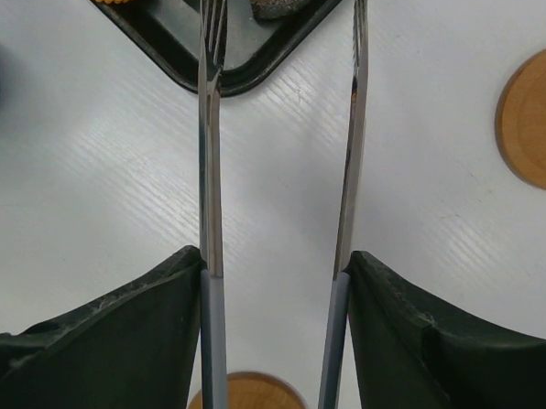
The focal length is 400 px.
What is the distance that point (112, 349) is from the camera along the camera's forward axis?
6.8 centimetres

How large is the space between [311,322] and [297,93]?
151 millimetres

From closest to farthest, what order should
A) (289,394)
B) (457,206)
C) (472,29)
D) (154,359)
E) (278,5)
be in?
1. (154,359)
2. (278,5)
3. (472,29)
4. (457,206)
5. (289,394)

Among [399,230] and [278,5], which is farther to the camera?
[399,230]

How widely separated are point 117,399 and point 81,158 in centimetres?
20.9

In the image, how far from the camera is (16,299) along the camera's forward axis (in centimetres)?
26.8

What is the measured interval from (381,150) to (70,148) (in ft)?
0.631

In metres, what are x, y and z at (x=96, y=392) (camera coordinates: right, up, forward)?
(-0.028, -0.030, 0.063)

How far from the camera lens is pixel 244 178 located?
0.816 feet

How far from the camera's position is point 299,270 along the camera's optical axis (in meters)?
0.261

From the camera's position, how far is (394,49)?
0.759 feet

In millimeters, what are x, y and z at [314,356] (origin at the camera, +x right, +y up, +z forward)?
(29, -106, 274)

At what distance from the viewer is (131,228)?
0.256 m

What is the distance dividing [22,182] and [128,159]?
0.230ft

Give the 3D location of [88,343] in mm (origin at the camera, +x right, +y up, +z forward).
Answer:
(-28, -21, 61)

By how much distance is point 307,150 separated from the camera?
24.4cm

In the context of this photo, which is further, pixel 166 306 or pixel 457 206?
pixel 457 206

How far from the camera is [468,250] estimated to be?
0.842 ft

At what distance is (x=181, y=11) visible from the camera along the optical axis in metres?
0.227

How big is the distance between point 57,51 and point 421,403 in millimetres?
258

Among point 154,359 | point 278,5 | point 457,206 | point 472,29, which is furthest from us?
point 457,206

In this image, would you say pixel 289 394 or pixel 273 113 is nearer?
pixel 273 113

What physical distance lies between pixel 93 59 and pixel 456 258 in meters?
0.259
